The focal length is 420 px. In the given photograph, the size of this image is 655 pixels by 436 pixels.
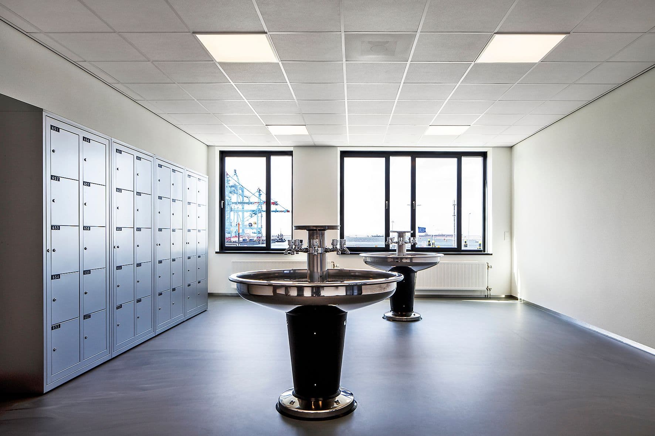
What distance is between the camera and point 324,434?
2.29m

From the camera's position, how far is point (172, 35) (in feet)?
10.5

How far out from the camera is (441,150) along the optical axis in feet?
24.4

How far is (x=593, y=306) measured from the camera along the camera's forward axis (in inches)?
185

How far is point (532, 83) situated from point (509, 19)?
1.49m

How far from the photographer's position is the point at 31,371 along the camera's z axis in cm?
286

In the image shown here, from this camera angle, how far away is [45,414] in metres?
2.54

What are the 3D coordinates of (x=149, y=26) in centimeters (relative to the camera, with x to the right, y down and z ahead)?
(-130, -139, 305)

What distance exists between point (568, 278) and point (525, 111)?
216cm

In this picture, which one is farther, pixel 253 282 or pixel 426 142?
pixel 426 142

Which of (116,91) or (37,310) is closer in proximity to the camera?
(37,310)

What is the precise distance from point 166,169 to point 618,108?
4.94m

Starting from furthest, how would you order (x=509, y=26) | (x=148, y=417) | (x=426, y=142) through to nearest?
(x=426, y=142)
(x=509, y=26)
(x=148, y=417)

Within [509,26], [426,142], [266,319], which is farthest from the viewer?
[426,142]

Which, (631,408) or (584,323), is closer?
(631,408)

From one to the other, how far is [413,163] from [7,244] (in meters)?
6.09

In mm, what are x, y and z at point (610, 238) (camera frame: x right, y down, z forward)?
(2974, 214, 4406)

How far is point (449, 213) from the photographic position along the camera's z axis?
296 inches

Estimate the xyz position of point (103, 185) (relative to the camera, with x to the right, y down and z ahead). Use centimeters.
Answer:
(-192, -28, 359)

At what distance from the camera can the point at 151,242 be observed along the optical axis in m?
4.50

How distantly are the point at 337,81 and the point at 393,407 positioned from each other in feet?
9.76

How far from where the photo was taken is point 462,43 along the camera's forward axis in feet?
10.8

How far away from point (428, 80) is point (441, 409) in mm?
2962
